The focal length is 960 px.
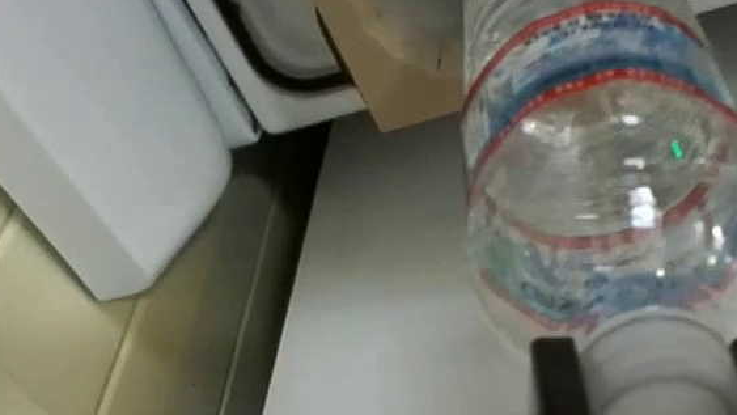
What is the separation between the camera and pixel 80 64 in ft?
1.426

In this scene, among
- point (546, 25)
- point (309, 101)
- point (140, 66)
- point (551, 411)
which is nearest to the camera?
point (551, 411)

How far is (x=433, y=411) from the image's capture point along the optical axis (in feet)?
1.419

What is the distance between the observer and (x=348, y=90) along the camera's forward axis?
0.505 m

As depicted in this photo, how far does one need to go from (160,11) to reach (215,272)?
0.157 m

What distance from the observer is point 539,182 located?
19.2 cm

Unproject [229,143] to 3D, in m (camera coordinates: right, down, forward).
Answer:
(-0.072, -0.033, 0.528)

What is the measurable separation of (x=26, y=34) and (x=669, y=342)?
0.331 metres

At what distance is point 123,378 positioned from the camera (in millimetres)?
472

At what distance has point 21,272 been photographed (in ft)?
1.437

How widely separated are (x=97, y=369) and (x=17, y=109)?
0.419 feet

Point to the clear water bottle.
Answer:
[605,130]

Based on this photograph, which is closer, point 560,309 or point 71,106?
point 560,309

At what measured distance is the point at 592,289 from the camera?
18.1 centimetres

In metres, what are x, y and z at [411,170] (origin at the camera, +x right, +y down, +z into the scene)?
(0.025, -0.020, 0.544)

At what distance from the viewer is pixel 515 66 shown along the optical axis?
21.5cm

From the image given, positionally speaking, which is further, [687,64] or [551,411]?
[687,64]
